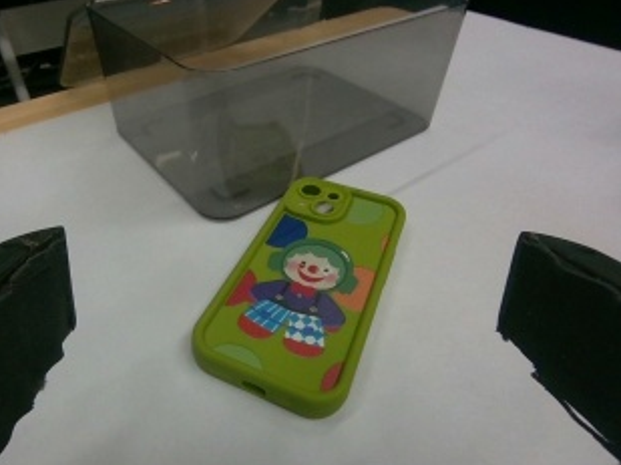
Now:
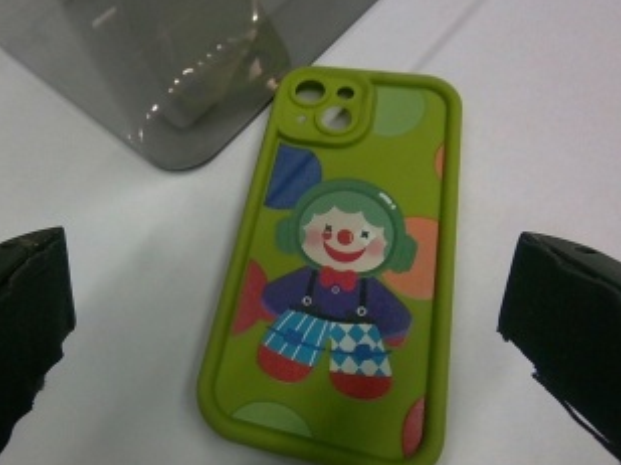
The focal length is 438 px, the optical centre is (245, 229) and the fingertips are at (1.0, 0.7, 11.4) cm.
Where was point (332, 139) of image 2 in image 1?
[318, 217]
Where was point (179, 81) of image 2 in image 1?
[231, 171]
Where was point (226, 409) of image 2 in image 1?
[209, 344]
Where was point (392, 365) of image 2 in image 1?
[326, 341]
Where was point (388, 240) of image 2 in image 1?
[340, 276]
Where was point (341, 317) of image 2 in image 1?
[299, 310]
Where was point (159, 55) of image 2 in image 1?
[225, 155]
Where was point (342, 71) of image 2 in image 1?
[333, 184]
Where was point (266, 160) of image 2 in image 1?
[273, 220]
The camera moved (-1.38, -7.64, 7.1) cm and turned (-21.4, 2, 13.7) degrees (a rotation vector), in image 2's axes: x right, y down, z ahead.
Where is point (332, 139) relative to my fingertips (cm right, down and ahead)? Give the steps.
Match in image 1: (318, 217)
Lens distortion: small
Without the rotation = (318, 217) rotated by (21.4, -2, -13.7) degrees = (282, 28)
Parallax in y = 28 - 139 = -111 px
Pixels from centre = 28 - 229 = -201 px
Depth = (focal length * move down - pixels from centre * move ahead) / parallax = (438 * (-7.64) - (-201) * 7.1) / (-111) = (-3346.32 - (-1427.1)) / (-111) = -1919.22 / (-111) = 17.3 cm
Right of the camera = (x - centre x) * depth / focal length = (332 - 245) * 17.3 / 438 = 3.4 cm
Down from the camera = (y - centre y) * depth / focal length = (139 - 229) * 17.3 / 438 = -3.6 cm
From the fingertips = (right, down, depth) - fingertips = (3.4, -3.6, 17.3) - (1.0, 0.7, 11.4) = (2.4, -4.3, 5.9) cm
Would closing now pinch that exact spot? no
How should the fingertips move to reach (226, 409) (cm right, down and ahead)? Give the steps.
Match in image 1: (209, 344)
Lens distortion: small
Without the rotation = (209, 344) rotated by (21.4, -2, -13.7) degrees = (203, 186)
Parallax in y = 186 - 409 = -223 px
Pixels from centre = 186 - 229 = -43 px
Depth = (focal length * move down - pixels from centre * move ahead) / parallax = (438 * (-7.64) - (-43) * 7.1) / (-223) = (-3346.32 - (-305.3)) / (-223) = -3041.02 / (-223) = 13.6 cm
Right of the camera = (x - centre x) * depth / focal length = (226 - 245) * 13.6 / 438 = -0.6 cm
Down from the camera = (y - centre y) * depth / focal length = (409 - 229) * 13.6 / 438 = 5.6 cm
From the fingertips = (right, down, depth) - fingertips = (-0.6, 5.6, 13.6) - (1.0, 0.7, 11.4) = (-1.6, 4.9, 2.2) cm
Would closing now pinch that exact spot? no
